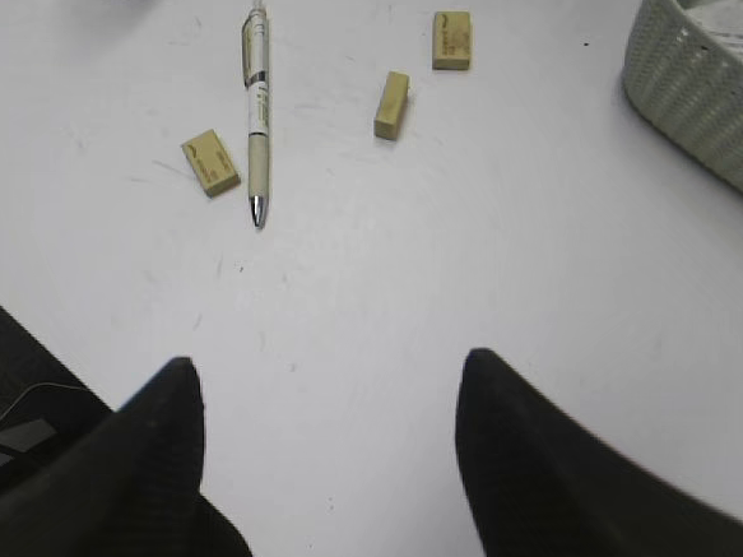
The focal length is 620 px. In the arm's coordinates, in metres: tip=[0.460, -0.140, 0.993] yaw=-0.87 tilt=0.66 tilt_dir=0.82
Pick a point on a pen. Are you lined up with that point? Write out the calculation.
Pen: pixel (254, 32)
Spot straight below the gripper: (361, 404)
Offset right in the image ≈ -0.060 m
Offset up in the image ≈ 0.222 m
Image right, in the arm's axes = (cos(yaw), sin(yaw)) = (cos(-0.87), sin(-0.87)) = (0.645, -0.764)
Image up, in the arm's axes = (-sin(yaw), cos(yaw)) = (0.764, 0.645)
Move = offset right × image right + offset up × image up = -0.060 × (0.645, -0.764) + 0.222 × (0.764, 0.645) = (0.131, 0.189) m
New position = tip + move = (0.460, -0.140) + (0.131, 0.189) = (0.591, 0.049) m
Length of the move = √(0.131² + 0.189²) = 0.230 m
Lined up (within 0.02 m)? 0.230 ≥ 0.02, so no
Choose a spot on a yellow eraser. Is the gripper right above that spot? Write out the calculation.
Yellow eraser: pixel (205, 153)
Spot straight below the gripper: (361, 404)
Offset right in the image ≈ -0.084 m
Offset up in the image ≈ 0.140 m
Image right, in the arm's axes = (cos(yaw), sin(yaw)) = (cos(-0.87), sin(-0.87)) = (0.645, -0.764)
Image up, in the arm's axes = (-sin(yaw), cos(yaw)) = (0.764, 0.645)
Move = offset right × image right + offset up × image up = -0.084 × (0.645, -0.764) + 0.140 × (0.764, 0.645) = (0.053, 0.154) m
New position = tip + move = (0.460, -0.140) + (0.053, 0.154) = (0.513, 0.014) m
Length of the move = √(0.053² + 0.154²) = 0.163 m
Lined up (within 0.02 m)? 0.163 ≥ 0.02, so no
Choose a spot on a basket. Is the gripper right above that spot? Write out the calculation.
Basket: pixel (682, 74)
Spot straight below the gripper: (361, 404)
Offset right in the image ≈ 0.157 m
Offset up in the image ≈ 0.150 m
Image right, in the arm's axes = (cos(yaw), sin(yaw)) = (cos(-0.87), sin(-0.87)) = (0.645, -0.764)
Image up, in the arm's axes = (-sin(yaw), cos(yaw)) = (0.764, 0.645)
Move = offset right × image right + offset up × image up = 0.157 × (0.645, -0.764) + 0.150 × (0.764, 0.645) = (0.216, -0.023) m
New position = tip + move = (0.460, -0.140) + (0.216, -0.023) = (0.676, -0.163) m
Length of the move = √(0.216² + (-0.023)²) = 0.217 m
Lined up (within 0.02 m)? 0.217 ≥ 0.02, so no
